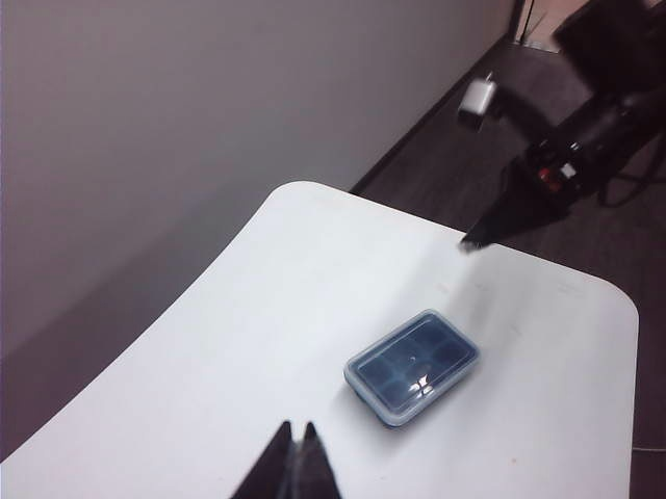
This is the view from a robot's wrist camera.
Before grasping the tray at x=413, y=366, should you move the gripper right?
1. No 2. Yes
2
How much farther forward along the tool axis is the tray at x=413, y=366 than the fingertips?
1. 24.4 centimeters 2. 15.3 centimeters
1
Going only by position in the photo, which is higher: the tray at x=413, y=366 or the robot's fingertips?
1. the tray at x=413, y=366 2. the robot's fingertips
1
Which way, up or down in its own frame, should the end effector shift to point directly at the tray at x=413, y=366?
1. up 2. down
2
